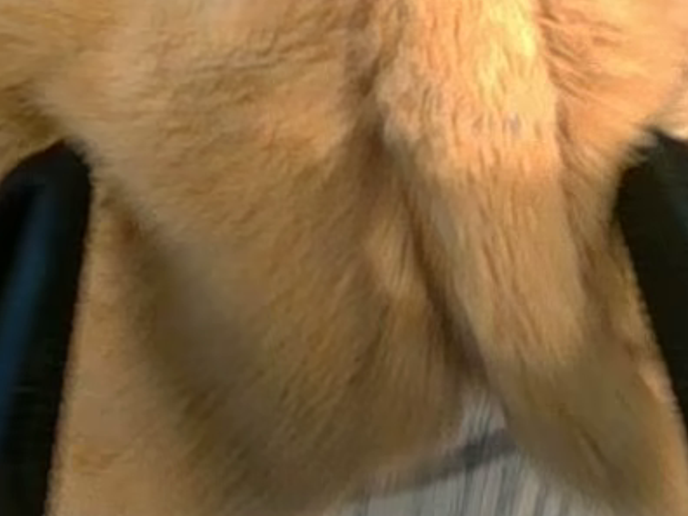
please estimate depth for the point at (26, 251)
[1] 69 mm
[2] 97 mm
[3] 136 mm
2
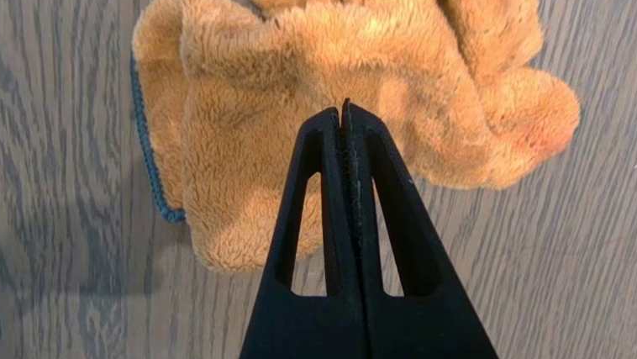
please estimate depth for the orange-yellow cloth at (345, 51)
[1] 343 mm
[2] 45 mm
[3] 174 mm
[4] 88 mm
3
